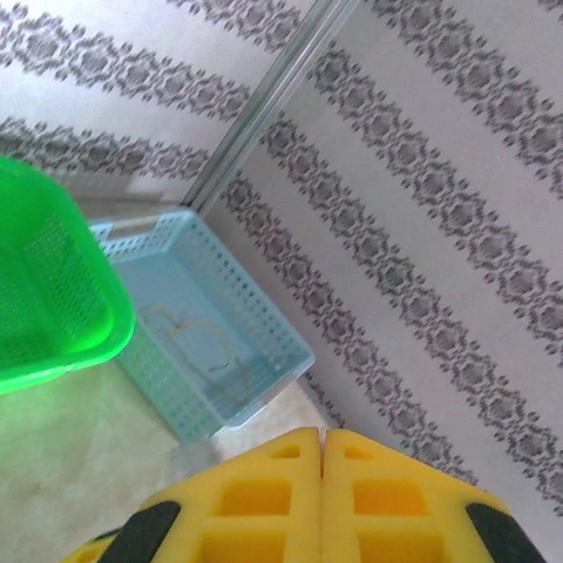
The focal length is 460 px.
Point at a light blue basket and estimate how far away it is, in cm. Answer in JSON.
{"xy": [212, 351], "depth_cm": 64.1}
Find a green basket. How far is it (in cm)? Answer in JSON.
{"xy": [42, 310], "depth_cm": 51.0}
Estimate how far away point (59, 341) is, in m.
0.498
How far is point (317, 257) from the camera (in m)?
0.765
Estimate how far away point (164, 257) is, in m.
0.702
